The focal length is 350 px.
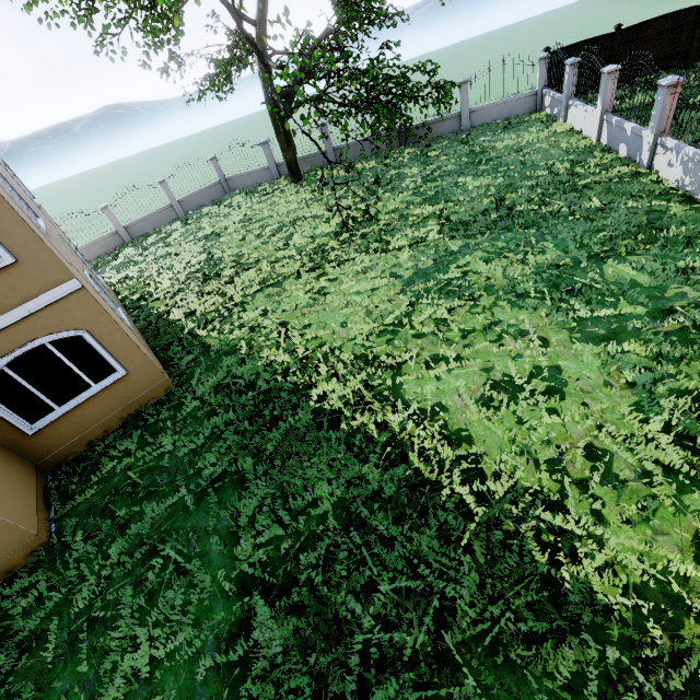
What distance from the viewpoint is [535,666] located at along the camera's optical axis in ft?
12.2

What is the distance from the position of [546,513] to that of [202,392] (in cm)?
740

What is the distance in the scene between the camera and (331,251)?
1259cm

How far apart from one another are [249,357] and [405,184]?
1131 cm

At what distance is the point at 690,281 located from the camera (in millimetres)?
7027

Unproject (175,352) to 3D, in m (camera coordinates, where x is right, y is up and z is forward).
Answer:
(-5.24, -0.08, 10.51)

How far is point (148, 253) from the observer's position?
1836 centimetres

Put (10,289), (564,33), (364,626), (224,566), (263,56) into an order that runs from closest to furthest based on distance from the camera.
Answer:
(364,626) → (224,566) → (10,289) → (263,56) → (564,33)

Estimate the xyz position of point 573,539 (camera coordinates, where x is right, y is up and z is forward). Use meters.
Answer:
(2.86, -2.43, 4.48)

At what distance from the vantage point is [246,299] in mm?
11562

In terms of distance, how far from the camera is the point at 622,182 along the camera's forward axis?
1053 centimetres

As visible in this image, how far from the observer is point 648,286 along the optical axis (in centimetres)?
735

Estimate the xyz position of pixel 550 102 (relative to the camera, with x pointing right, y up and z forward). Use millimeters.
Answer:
(9507, 11734, 16578)

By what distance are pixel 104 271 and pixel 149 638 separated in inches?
716

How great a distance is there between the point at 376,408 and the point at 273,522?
2658mm

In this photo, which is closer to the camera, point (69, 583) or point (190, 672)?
point (190, 672)

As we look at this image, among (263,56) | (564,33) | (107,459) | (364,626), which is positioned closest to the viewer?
(364,626)

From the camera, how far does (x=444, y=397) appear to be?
6832 mm

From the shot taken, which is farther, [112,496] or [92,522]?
[112,496]

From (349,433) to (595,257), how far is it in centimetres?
729

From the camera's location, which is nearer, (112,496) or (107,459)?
(112,496)

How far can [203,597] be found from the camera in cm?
522

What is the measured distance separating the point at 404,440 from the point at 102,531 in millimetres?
5892
